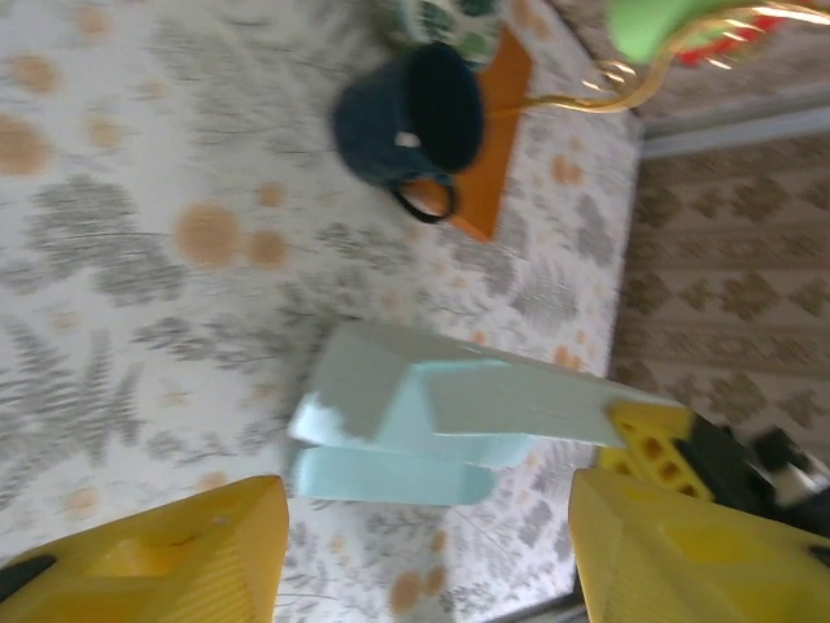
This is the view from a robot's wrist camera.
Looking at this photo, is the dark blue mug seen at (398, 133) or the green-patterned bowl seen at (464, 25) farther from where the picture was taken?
The green-patterned bowl is farther.
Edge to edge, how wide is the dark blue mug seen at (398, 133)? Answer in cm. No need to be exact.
The dark blue mug seen at (398, 133): about 11 centimetres.
